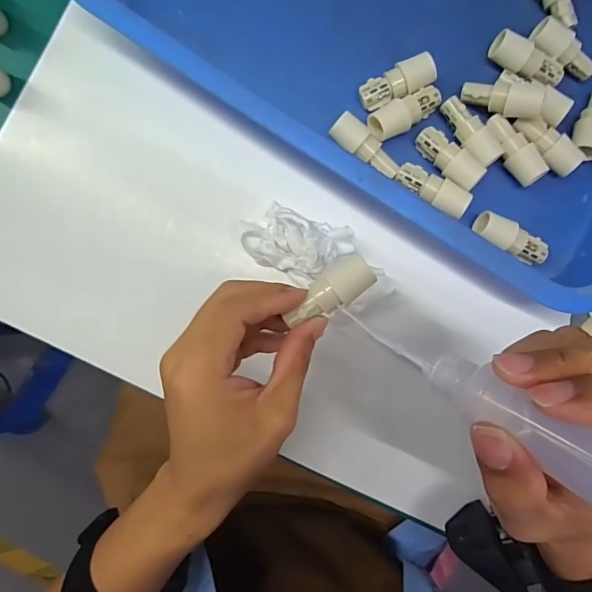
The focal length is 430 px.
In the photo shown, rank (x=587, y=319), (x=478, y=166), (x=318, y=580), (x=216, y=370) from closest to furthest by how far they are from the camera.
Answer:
(x=216, y=370) → (x=478, y=166) → (x=587, y=319) → (x=318, y=580)

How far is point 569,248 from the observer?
30.2 cm

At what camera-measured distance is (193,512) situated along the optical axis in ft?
0.74

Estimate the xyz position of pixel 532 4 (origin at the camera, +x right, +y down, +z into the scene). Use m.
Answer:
(0.182, -0.224, 0.310)

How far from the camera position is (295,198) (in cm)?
32.2

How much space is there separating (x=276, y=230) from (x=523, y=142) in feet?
0.60

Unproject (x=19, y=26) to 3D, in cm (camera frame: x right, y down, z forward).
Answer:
(-20.5, -20.2, 32.6)

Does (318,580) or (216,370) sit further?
(318,580)

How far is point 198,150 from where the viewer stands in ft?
1.06

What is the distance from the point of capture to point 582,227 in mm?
304

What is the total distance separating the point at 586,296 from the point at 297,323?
19.0 cm

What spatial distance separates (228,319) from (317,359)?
132 millimetres

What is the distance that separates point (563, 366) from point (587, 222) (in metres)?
0.21

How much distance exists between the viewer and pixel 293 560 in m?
0.37

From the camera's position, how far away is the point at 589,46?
31.4 centimetres

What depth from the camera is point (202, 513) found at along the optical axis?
228 mm

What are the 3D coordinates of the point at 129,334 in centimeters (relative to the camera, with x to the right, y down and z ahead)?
(-13.8, 3.2, 36.8)

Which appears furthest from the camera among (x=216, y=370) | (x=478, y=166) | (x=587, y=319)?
(x=587, y=319)

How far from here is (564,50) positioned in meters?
0.29

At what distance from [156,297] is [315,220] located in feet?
0.48

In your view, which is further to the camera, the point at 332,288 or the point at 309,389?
the point at 309,389

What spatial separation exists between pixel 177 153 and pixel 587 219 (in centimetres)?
31.1

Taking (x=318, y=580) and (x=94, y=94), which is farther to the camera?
(x=318, y=580)
